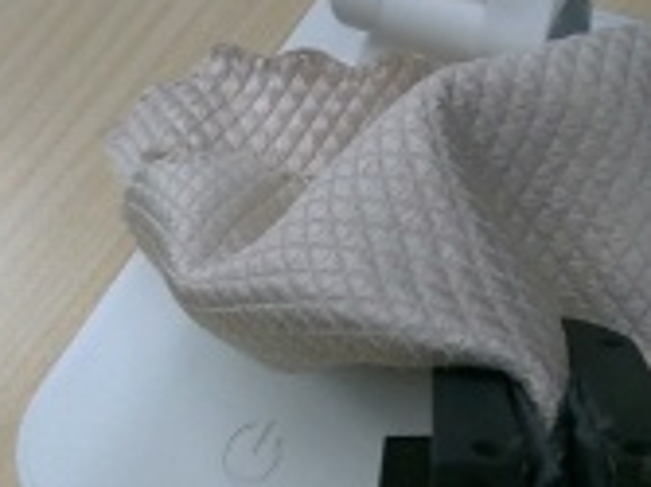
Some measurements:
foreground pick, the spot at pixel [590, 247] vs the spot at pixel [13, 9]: The spot at pixel [590, 247]
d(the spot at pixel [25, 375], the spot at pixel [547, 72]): 12.7 cm
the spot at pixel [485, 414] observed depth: 7.5 cm
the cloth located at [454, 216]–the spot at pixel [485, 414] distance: 1.9 cm
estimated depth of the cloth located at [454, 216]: 8.1 cm
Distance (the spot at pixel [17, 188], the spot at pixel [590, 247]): 14.8 cm
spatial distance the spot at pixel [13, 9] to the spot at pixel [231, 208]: 15.7 cm
